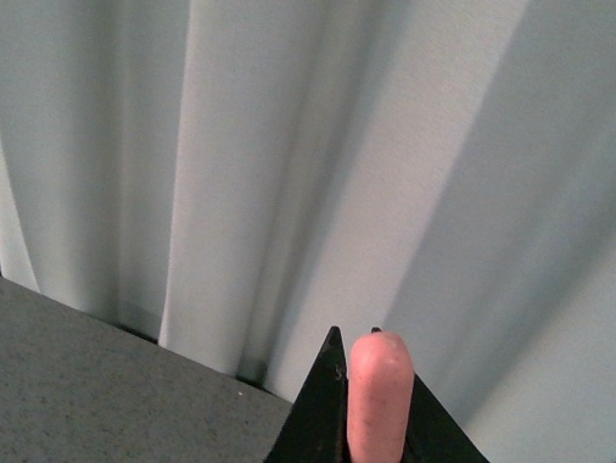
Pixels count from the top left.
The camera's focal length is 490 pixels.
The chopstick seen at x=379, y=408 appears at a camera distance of 0.07 metres.
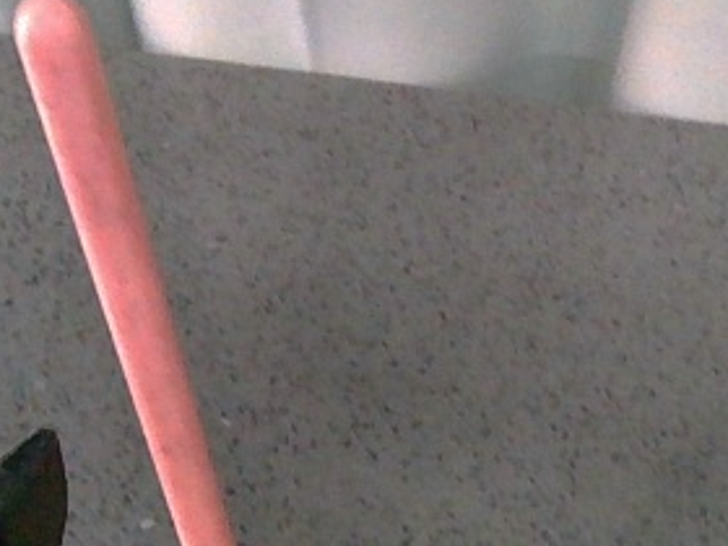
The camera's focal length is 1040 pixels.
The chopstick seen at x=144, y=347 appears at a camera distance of 0.13 metres.
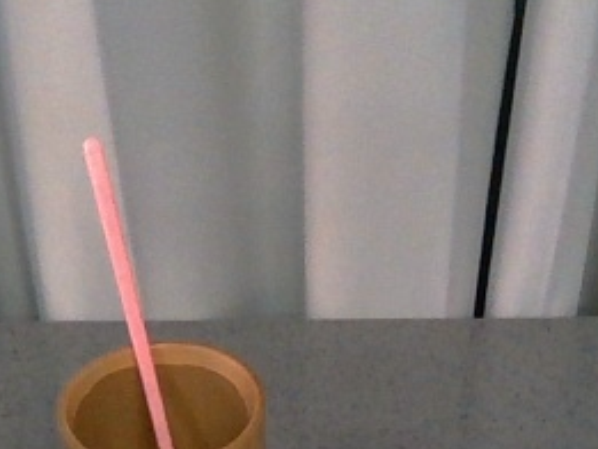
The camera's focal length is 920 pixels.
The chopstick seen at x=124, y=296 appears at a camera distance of 0.38 metres.
